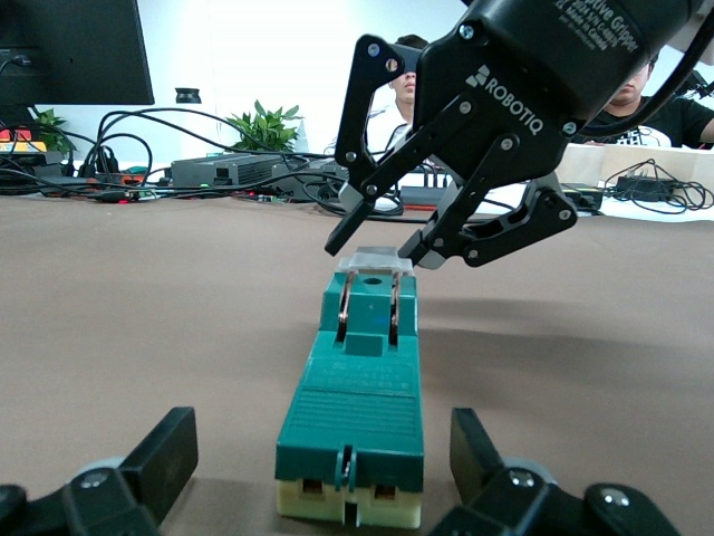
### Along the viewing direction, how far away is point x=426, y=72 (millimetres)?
Around 194 millimetres

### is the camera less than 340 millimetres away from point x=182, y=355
Yes

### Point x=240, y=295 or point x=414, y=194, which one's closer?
Point x=240, y=295

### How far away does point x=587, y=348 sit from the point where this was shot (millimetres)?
Around 244 millimetres

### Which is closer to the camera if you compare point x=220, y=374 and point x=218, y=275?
Point x=220, y=374

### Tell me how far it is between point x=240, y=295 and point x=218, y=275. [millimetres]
Around 52 millimetres

